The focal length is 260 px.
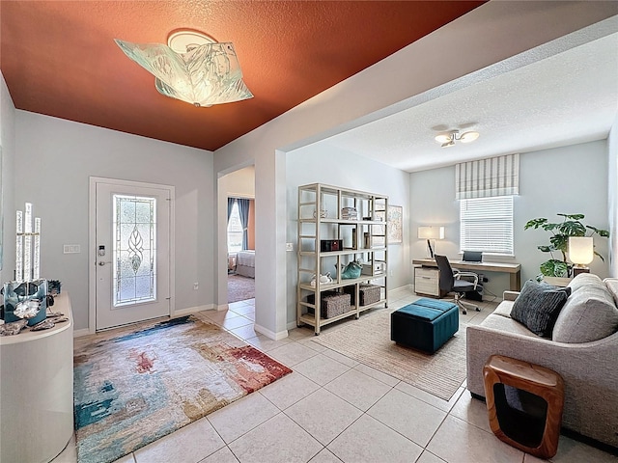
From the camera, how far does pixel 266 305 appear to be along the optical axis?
3.39m

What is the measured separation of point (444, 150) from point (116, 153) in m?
5.28

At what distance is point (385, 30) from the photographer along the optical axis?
1.82m

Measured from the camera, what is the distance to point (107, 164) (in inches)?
141

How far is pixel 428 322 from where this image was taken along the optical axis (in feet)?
9.21

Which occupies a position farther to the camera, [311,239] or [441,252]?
[441,252]

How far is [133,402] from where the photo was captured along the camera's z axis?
6.72 ft

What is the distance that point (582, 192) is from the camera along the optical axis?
13.9 ft

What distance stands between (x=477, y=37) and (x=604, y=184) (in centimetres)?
432

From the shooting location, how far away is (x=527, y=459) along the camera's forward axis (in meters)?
1.56

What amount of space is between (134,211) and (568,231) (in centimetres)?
640

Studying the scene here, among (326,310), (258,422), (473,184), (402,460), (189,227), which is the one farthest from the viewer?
(473,184)

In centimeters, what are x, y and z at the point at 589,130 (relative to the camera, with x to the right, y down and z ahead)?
(403, -145, 372)

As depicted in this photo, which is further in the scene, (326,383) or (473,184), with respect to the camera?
(473,184)

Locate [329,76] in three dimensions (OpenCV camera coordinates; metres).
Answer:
(0.19, -1.41, 2.36)

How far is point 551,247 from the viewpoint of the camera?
440cm

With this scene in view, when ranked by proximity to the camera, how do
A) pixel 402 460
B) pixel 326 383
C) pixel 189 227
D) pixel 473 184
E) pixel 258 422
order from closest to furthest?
pixel 402 460
pixel 258 422
pixel 326 383
pixel 189 227
pixel 473 184

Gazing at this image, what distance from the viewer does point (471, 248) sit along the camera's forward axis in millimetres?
5465

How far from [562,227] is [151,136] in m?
6.29

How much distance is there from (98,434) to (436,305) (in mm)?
3407

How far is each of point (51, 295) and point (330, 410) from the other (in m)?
2.78

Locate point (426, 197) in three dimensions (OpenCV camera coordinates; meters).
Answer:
(2.77, -0.81, 6.11)
